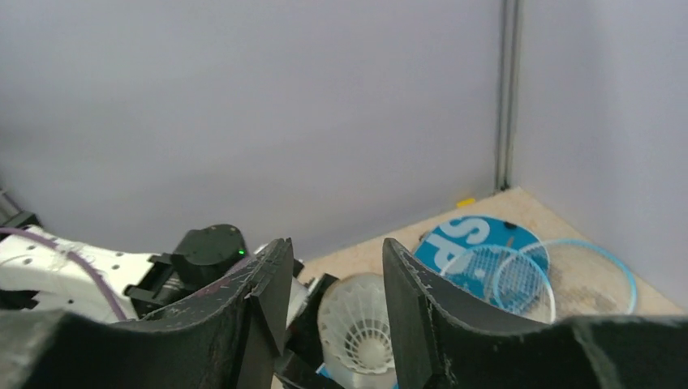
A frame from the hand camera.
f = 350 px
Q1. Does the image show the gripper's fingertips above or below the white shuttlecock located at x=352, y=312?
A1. Above.

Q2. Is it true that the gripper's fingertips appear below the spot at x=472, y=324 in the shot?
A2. No.

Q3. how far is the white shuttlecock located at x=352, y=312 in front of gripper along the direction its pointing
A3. 0.7 in.

